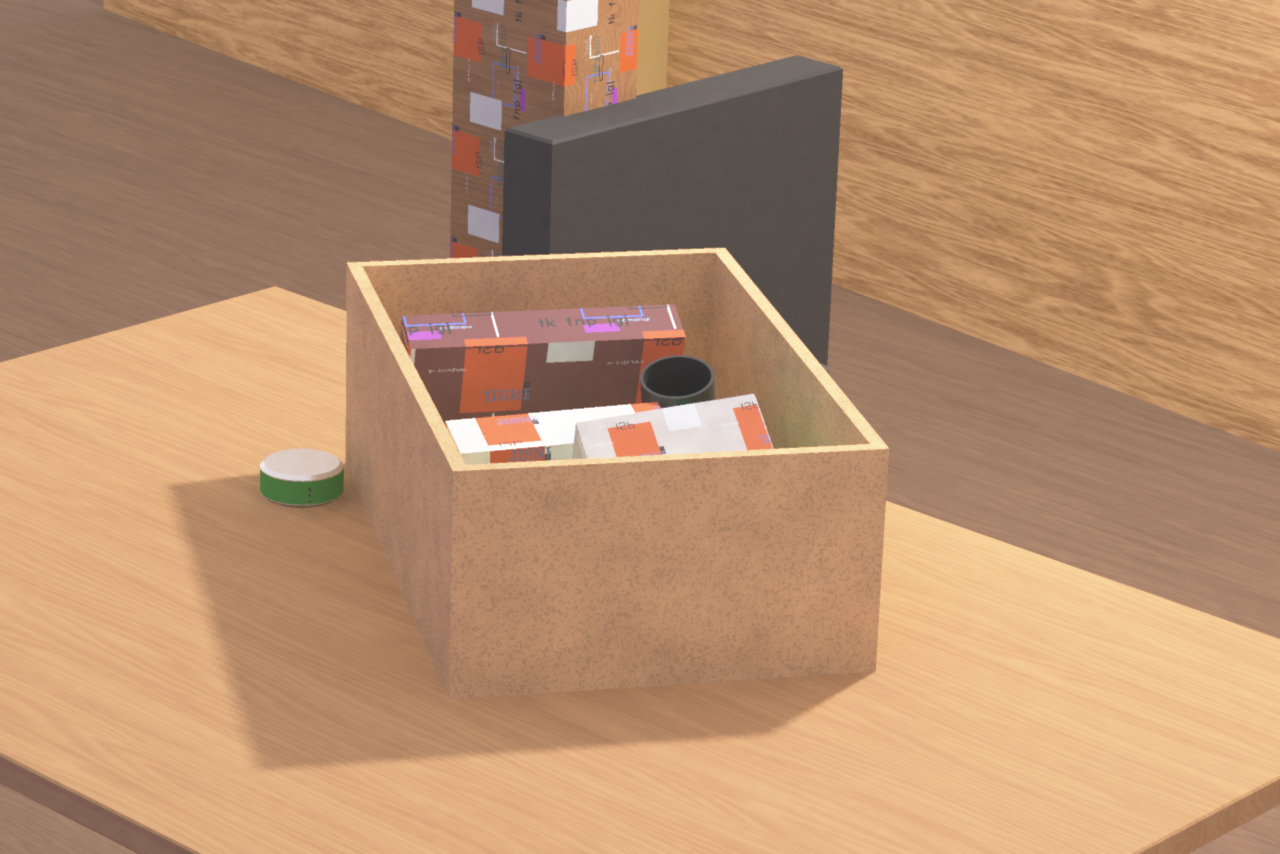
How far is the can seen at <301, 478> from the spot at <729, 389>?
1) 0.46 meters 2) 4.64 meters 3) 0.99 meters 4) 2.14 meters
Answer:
1
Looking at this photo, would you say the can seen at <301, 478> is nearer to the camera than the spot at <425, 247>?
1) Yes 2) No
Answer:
1
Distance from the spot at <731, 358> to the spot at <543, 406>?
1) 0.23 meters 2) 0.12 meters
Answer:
1
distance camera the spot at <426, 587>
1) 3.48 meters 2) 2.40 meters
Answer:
1
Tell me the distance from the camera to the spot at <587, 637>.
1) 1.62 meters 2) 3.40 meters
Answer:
2
